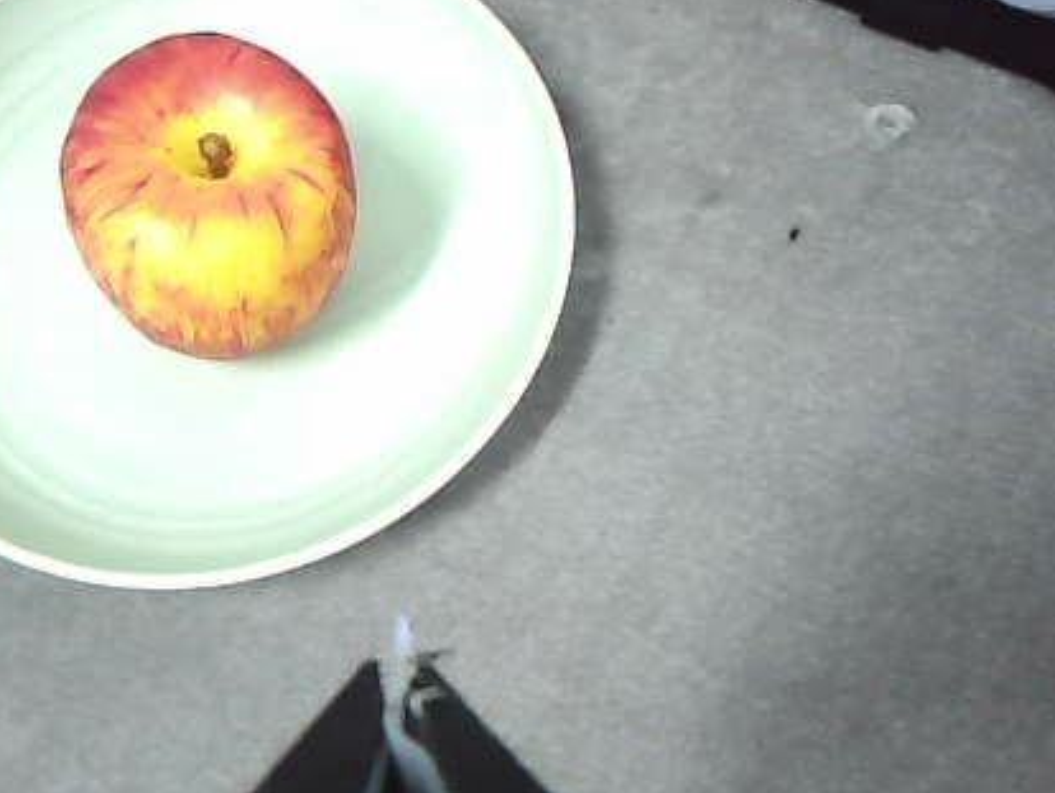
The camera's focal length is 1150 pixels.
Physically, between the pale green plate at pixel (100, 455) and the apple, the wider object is the pale green plate.
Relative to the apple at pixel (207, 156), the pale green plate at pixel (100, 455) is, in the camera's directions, 1.4 inches to the left, 2.6 inches down and 1.6 inches forward.
